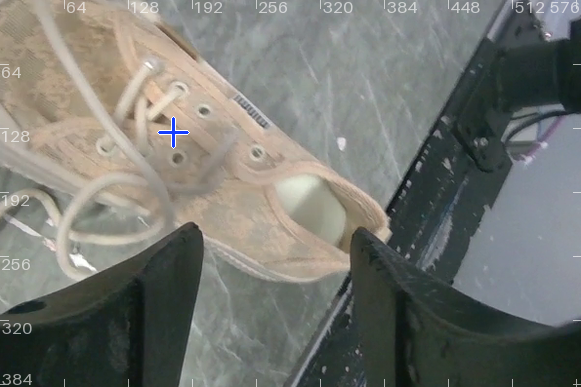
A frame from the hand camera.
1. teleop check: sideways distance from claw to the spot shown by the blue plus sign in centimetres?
left: 5.0
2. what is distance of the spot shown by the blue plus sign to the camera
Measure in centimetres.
19.6
